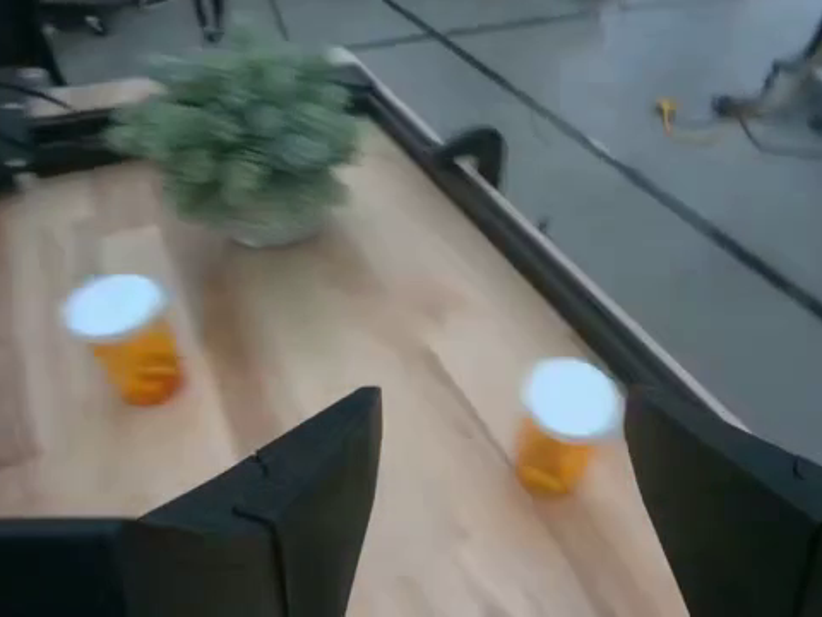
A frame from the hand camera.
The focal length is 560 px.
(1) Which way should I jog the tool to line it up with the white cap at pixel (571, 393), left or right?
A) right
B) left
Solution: A) right
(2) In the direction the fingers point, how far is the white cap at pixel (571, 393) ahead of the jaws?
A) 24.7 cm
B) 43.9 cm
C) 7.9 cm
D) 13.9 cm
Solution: D) 13.9 cm
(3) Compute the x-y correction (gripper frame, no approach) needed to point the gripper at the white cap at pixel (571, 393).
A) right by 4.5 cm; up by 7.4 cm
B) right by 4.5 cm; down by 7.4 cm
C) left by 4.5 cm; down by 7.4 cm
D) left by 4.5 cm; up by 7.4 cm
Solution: B) right by 4.5 cm; down by 7.4 cm
